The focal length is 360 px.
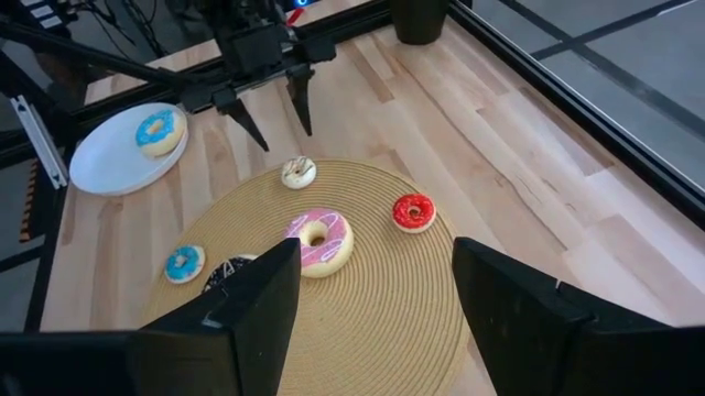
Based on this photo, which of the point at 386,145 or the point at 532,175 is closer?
the point at 532,175

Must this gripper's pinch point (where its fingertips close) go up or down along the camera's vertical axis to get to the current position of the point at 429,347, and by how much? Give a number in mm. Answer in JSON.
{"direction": "down", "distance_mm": 124}

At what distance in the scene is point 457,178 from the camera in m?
0.448

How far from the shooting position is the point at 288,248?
9.7 cm

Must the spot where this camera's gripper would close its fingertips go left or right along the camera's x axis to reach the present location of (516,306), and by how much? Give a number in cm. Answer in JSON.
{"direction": "right", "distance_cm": 2.5}

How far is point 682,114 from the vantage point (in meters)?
1.485

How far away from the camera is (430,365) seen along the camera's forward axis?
1.078ft

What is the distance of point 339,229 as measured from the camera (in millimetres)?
400

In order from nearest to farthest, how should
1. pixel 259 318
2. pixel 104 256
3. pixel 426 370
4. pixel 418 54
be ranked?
pixel 259 318
pixel 426 370
pixel 104 256
pixel 418 54

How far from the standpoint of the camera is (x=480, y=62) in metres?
0.572

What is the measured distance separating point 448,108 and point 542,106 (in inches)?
4.95

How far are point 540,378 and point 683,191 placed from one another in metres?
0.435

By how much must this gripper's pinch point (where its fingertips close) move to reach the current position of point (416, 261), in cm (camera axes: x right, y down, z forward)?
(6.1, 5.2, 28.2)

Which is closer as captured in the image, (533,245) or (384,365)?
(384,365)

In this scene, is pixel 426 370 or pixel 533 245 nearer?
pixel 426 370

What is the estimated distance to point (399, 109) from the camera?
540mm

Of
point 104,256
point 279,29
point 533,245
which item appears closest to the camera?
point 279,29

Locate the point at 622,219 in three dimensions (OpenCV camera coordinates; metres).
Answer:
(0.290, 0.025, 0.380)

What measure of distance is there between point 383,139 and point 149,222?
34.8 centimetres

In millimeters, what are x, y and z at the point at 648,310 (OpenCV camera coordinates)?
(272, 105, 325)

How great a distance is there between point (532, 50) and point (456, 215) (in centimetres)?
185.5

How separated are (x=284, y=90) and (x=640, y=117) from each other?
1617 mm

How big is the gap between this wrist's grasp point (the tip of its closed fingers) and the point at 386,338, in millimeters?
270

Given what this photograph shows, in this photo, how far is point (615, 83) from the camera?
164.3cm

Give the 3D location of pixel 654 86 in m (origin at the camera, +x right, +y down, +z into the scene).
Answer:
(1.362, -0.493, 1.593)

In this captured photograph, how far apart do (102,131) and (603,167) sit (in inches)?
29.55

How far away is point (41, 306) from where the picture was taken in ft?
1.461
